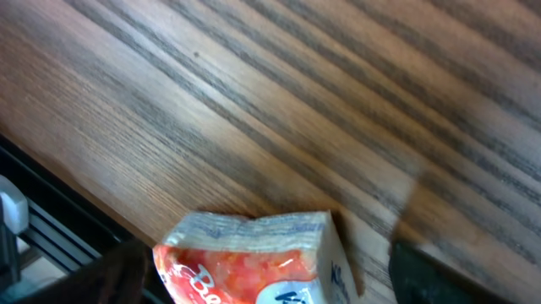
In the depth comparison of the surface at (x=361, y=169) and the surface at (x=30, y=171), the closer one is the surface at (x=361, y=169).
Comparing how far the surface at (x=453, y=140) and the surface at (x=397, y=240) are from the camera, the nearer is the surface at (x=453, y=140).
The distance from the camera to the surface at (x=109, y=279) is 7.2 cm.
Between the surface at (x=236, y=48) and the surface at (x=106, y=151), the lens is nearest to the surface at (x=236, y=48).
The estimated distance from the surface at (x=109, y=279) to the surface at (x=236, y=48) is 7.5 cm.
